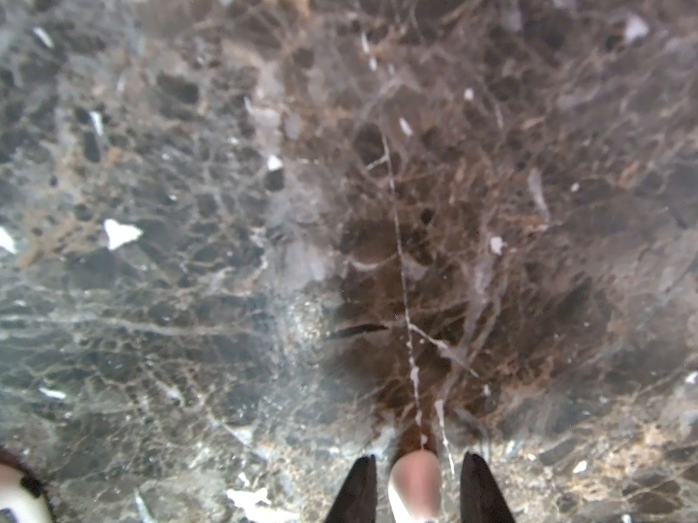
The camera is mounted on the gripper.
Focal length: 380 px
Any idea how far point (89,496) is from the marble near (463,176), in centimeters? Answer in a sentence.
The straight-line distance between point (89,496) and the marble near (463,176) is 14.0 centimeters.
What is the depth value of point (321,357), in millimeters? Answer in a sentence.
The z-distance from the camera to point (321,357) is 97 millimeters.
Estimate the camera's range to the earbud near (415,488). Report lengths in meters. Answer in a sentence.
In camera coordinates, the earbud near (415,488) has a depth of 0.096 meters.
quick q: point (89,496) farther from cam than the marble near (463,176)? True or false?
True.
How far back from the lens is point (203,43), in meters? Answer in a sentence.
The depth of point (203,43) is 0.076 meters.
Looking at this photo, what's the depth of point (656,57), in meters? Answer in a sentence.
The depth of point (656,57) is 0.061 meters.
